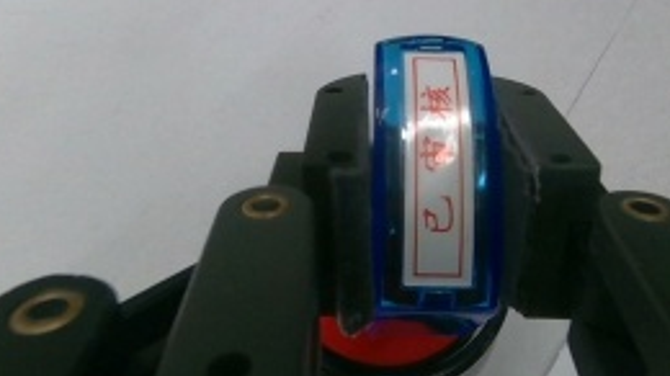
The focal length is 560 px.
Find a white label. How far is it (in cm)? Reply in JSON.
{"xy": [436, 261], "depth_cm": 9.7}
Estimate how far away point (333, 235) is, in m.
0.088
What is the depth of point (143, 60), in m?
0.177
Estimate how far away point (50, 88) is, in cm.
17.0
